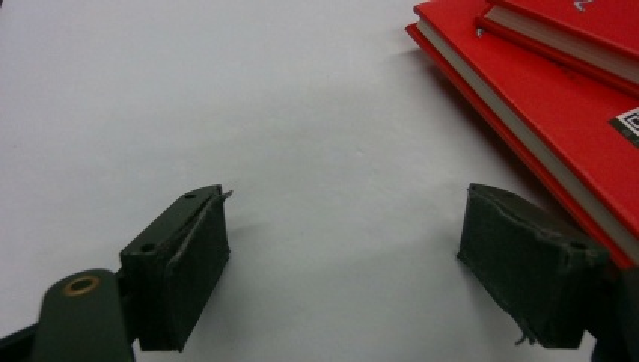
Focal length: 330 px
(1) In this image, which is closer: the point at (466, 302) or the point at (281, 30)? Answer in a sentence.
Solution: The point at (466, 302) is nearer.
(2) The point at (62, 287) and the point at (466, 302): distance? Answer in a sentence.
Solution: I'd say 0.101 m.
(3) Which of these is closer to the viewer: the point at (492, 46) or the point at (168, 73)? Tell me briefly.
Solution: The point at (492, 46), by the look of it.
(4) Is the point at (62, 287) farther from the camera than the point at (140, 41)? Write 1 for yes and 0 for no.
Solution: 0
